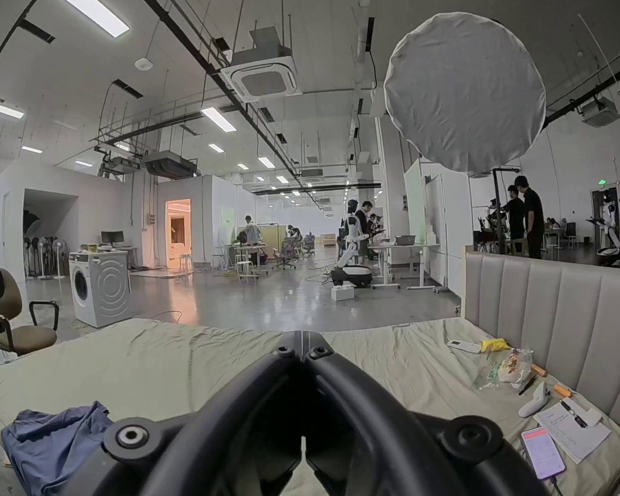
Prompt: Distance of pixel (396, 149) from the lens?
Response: 5.75 m

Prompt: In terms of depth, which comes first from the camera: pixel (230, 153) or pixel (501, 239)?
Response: Pixel (501, 239)

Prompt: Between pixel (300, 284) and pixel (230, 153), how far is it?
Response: 5.63 m

